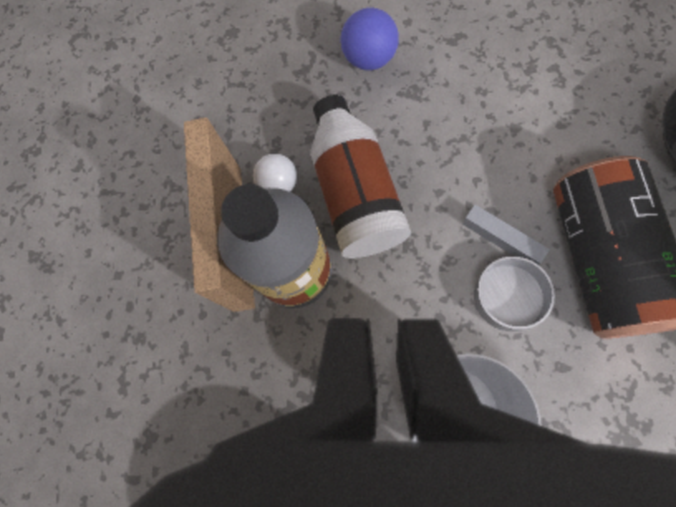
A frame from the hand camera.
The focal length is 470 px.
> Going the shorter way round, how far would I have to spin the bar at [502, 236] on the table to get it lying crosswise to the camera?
Approx. 36 deg.
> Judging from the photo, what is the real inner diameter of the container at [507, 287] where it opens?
Approx. 5 centimetres.
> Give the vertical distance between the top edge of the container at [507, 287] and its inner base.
Approx. 2 centimetres.
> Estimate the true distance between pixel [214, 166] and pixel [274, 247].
Approx. 10 centimetres.
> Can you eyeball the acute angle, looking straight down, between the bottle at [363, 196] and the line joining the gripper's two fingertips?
Approx. 73 deg.
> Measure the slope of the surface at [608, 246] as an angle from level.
Approx. 39 deg.
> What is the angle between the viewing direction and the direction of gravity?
Approx. 16 deg.
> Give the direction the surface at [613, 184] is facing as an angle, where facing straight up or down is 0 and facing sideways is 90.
Approx. 14 deg.
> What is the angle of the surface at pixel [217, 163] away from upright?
Approx. 1 deg.
